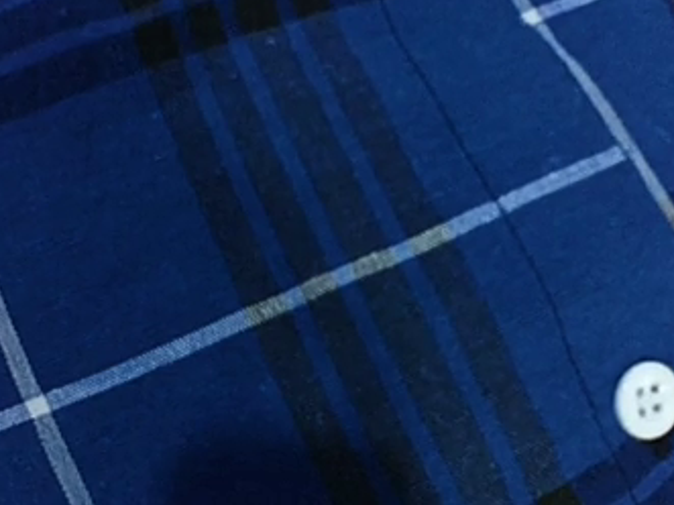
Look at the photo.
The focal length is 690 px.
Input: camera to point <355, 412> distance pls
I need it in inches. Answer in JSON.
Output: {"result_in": 4.0}
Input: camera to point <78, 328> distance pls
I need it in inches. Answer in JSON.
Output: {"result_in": 4.0}
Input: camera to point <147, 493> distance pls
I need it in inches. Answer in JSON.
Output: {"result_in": 3.8}
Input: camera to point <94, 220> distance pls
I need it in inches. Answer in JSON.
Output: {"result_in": 4.2}
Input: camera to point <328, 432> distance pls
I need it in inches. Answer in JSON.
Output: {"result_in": 4.0}
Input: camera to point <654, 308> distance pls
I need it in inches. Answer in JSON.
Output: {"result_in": 4.3}
